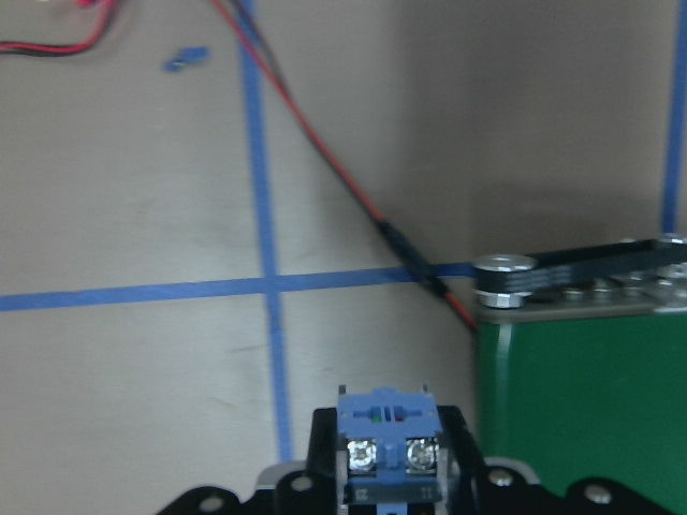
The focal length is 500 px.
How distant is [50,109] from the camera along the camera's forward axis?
0.909 feet

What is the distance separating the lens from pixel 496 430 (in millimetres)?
246

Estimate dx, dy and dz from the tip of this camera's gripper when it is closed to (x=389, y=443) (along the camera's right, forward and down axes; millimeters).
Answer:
(-2, -38, -12)

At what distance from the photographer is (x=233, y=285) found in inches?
11.85

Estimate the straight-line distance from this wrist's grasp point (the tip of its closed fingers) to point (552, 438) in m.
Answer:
0.13

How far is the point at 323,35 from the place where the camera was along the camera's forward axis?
0.27m

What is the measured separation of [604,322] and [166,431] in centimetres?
26.7

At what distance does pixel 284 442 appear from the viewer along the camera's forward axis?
325mm

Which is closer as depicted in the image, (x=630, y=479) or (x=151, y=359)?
(x=630, y=479)

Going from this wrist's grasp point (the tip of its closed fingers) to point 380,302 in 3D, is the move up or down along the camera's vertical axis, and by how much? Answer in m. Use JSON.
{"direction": "up", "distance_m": 0.031}

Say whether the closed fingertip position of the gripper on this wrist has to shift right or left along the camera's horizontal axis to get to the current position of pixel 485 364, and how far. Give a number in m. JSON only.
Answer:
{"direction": "right", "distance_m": 0.055}

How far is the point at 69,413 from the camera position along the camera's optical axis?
1.045 feet

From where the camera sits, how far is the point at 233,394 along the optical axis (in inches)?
12.48

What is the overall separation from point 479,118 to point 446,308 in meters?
0.11

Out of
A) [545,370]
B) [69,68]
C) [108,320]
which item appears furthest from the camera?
[108,320]

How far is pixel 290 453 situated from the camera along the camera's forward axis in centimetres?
32.7

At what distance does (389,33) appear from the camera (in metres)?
0.27

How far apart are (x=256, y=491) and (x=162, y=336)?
22.2 centimetres

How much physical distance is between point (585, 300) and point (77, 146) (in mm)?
283

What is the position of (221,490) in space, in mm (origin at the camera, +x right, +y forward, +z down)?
(-27, 108, 50)

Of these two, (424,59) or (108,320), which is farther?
(108,320)

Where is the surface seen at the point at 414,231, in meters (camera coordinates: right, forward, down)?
(0.040, 0.294, -0.017)

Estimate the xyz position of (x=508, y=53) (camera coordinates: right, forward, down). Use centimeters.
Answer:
(8.9, 27.4, -11.4)

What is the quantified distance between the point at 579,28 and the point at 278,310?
9.19 inches

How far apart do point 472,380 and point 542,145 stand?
149 mm

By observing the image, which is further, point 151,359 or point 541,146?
point 151,359

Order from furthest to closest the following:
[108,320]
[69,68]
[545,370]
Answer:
[108,320] → [69,68] → [545,370]
